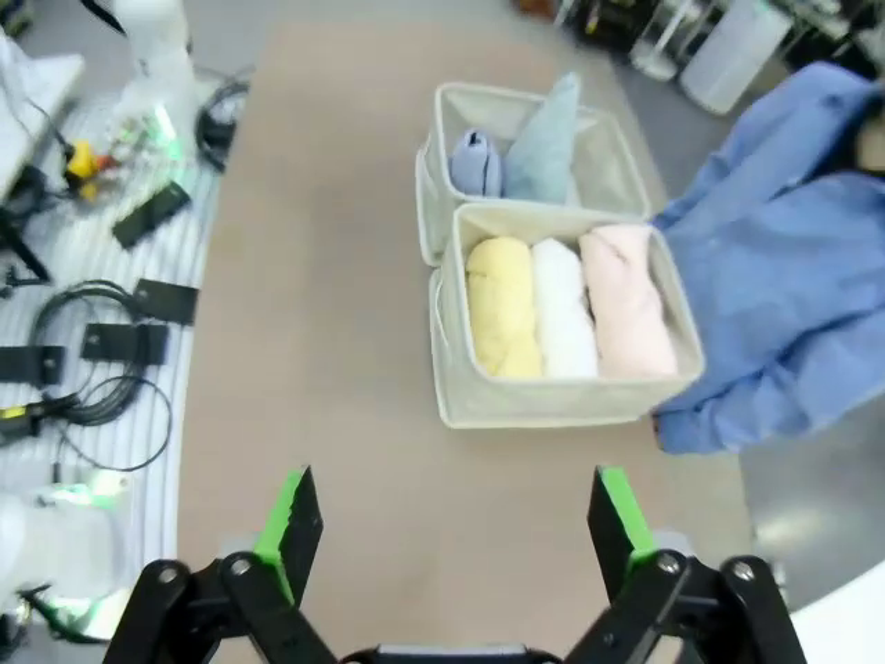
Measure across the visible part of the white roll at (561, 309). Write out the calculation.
Actual size ≈ 6.0 cm
Edges: (537, 314), (585, 306)
Size in the image = sqrt((585 - 537)^2 + (314 - 306)^2) = 49 px
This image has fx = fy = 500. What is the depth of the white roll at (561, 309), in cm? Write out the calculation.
Distance = focal length * actual size / size in the image = 500 * 6.0 / 49 = 61.2 cm
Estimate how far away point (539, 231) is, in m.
0.605
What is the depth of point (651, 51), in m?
2.656
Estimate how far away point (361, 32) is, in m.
0.870
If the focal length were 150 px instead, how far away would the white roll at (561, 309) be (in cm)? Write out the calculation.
Distance = focal length * actual size / size in the image = 150 * 6.0 / 49 = 18.4 cm
